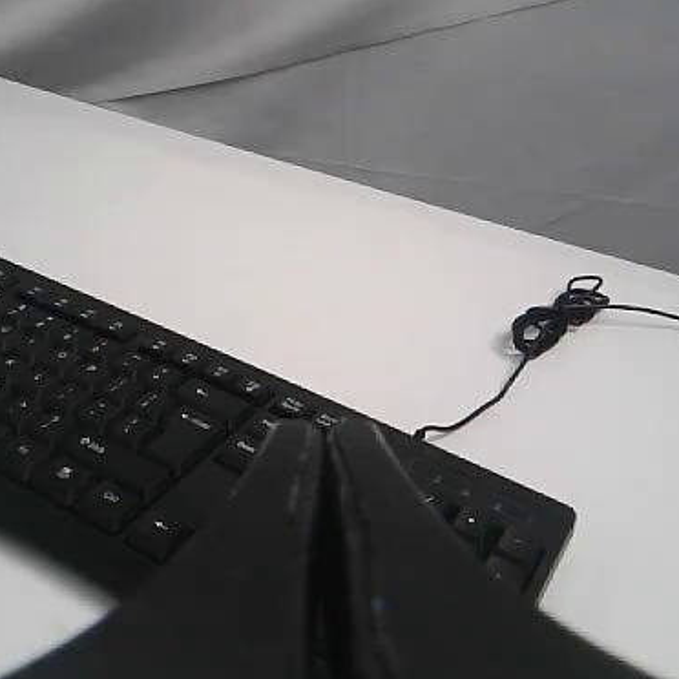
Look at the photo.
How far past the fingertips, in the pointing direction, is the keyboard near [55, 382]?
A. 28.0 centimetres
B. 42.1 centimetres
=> A
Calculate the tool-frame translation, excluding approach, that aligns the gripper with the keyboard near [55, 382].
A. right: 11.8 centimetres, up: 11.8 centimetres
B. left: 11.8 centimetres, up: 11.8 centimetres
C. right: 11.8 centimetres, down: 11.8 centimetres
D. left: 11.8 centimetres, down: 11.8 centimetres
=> D
